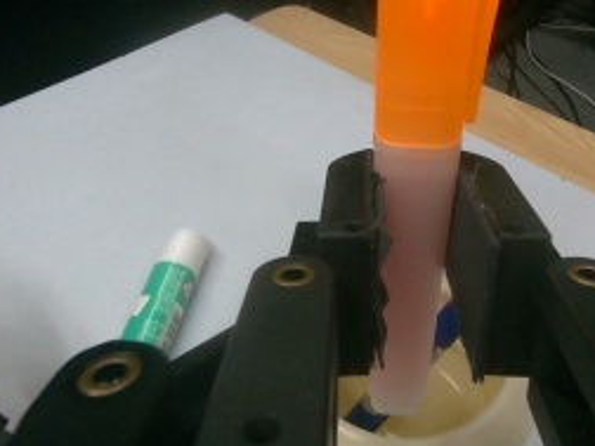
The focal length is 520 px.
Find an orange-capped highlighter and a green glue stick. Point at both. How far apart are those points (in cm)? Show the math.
Orange-capped highlighter: at (449, 12), depth ≈ 7.6 cm
Green glue stick: at (164, 300), depth ≈ 27.1 cm
Difference across the image ≈ 15.0 cm
Depth difference = 27.1 - 7.6 = 19.5 cm
Total distance = sqrt(difference across the image^2 + depth difference^2) = sqrt(15.0^2 + 19.5^2) = 24.6 cm
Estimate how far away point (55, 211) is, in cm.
34.8
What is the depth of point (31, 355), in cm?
27.2
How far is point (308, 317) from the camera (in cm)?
6.2
